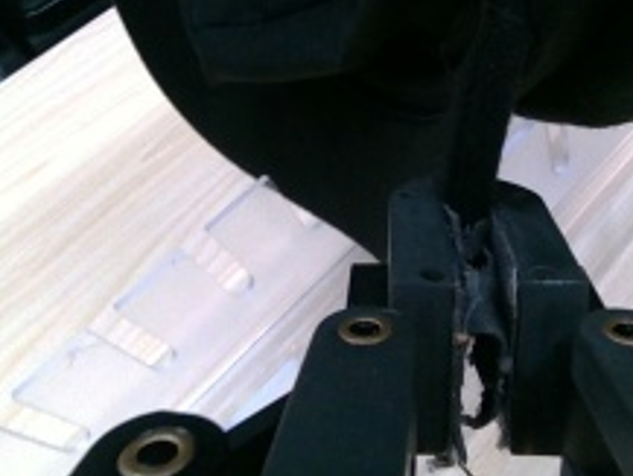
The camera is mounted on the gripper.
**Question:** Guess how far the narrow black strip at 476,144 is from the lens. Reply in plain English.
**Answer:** That's 0.092 m.

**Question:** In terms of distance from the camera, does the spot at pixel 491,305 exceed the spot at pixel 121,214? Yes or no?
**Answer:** no

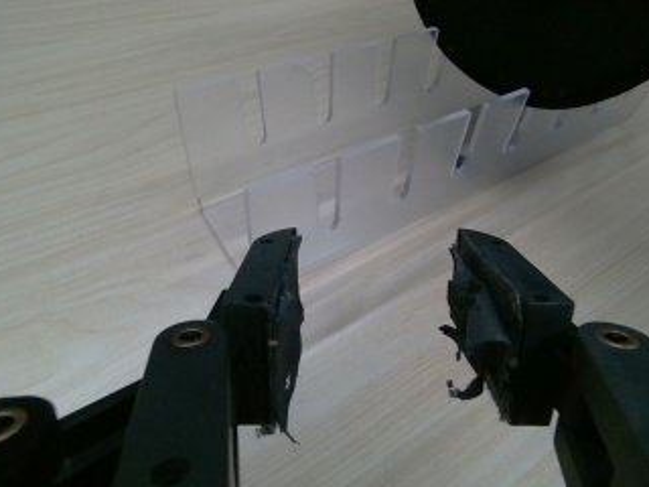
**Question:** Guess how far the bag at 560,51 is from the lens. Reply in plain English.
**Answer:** That's 0.194 m.

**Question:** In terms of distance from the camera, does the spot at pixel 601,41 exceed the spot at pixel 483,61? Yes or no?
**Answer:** no

